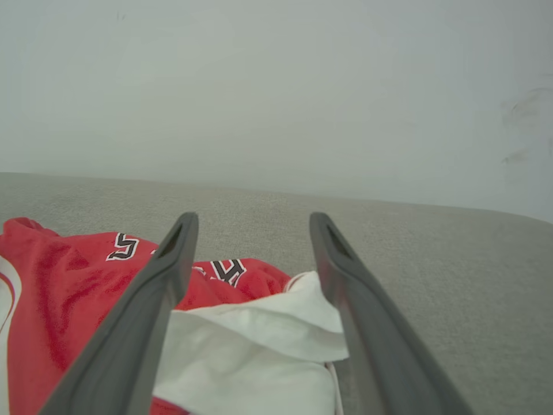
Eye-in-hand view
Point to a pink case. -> I can't find the pink case in this picture.
Do you have the jersey in sight? -> Yes
